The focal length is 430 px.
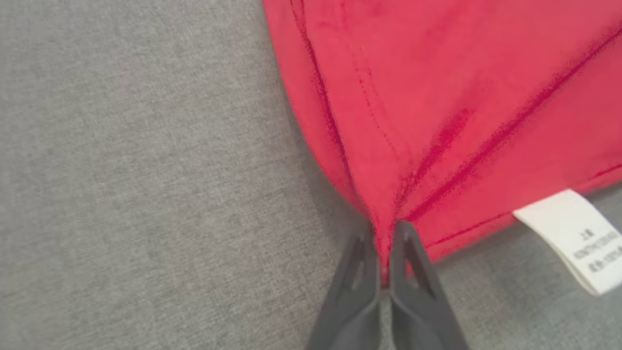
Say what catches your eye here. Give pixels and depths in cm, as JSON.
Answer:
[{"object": "red cloth", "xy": [489, 29], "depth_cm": 17.5}]

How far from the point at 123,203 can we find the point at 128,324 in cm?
3.8

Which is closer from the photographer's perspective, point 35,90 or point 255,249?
point 255,249

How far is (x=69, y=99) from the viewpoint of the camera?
169mm

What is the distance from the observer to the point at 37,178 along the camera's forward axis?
0.152 meters

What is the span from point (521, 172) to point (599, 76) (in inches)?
3.03

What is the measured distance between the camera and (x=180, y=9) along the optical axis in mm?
198

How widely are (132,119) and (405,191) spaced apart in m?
0.101

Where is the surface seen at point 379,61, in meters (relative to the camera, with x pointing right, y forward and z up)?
(0.026, 0.164, 0.044)

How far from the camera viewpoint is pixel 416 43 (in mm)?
171

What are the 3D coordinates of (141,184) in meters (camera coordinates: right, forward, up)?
(-0.054, 0.152, -0.003)

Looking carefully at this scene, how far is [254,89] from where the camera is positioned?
17.4cm

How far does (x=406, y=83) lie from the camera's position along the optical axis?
157 mm

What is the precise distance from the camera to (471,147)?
145 mm

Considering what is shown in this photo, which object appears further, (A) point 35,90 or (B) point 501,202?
(A) point 35,90

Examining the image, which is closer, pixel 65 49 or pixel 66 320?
pixel 66 320

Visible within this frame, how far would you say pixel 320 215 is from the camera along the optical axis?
0.149 m

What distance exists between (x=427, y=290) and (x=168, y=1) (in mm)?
178
